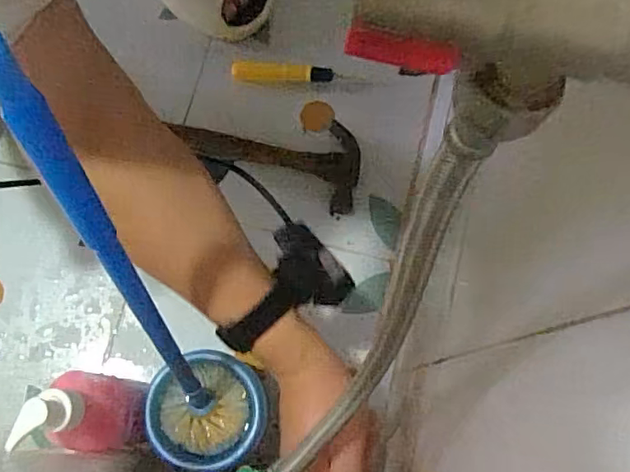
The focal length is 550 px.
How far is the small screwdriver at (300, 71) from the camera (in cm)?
63.4
